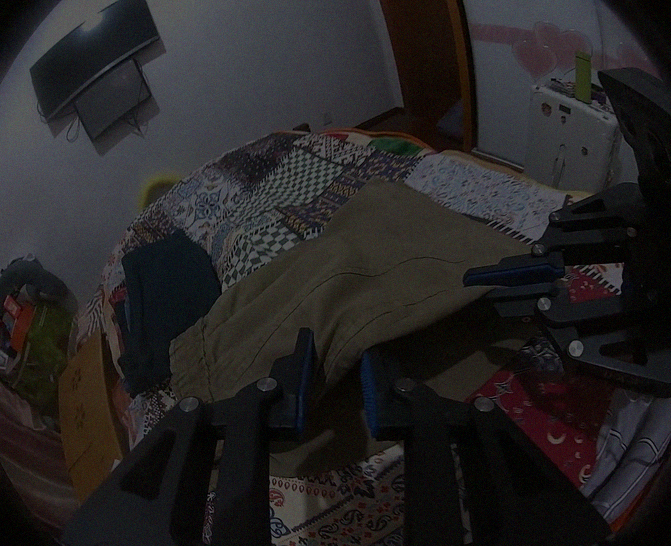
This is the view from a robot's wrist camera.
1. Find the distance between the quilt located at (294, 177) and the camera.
590 mm.
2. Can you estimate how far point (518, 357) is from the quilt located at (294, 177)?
579 mm.
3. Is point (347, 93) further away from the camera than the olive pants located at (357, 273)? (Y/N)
Y.
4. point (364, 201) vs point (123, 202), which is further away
Point (123, 202).
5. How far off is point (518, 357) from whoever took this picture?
146 mm.
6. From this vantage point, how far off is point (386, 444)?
123 mm.
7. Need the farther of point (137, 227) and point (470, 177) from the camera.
Point (137, 227).
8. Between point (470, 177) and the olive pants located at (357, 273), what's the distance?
304 mm.
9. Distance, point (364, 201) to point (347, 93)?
1844 mm.
